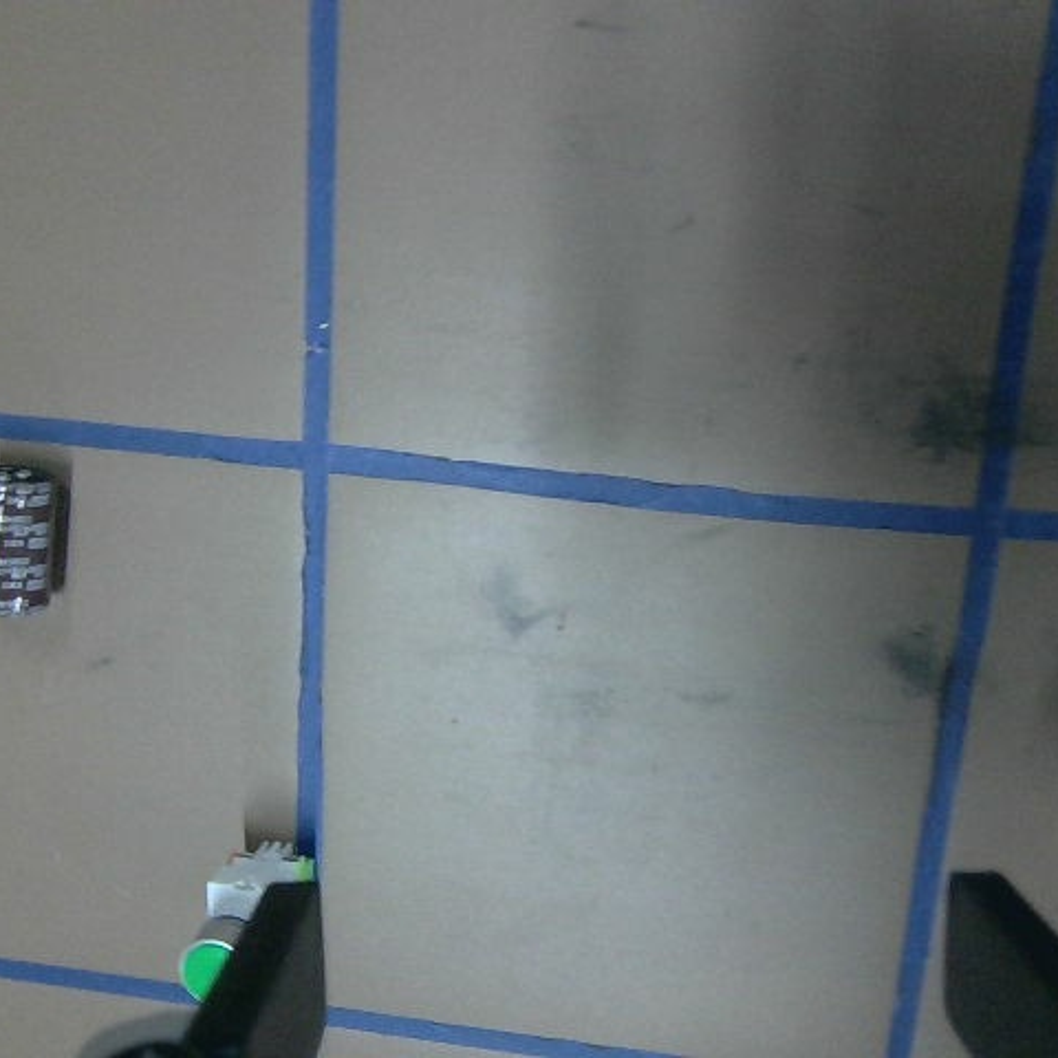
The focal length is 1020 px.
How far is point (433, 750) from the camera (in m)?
0.40
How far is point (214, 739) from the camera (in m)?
0.41
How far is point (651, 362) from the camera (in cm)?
36.0
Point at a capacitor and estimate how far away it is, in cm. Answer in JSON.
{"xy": [7, 516], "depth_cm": 36.7}
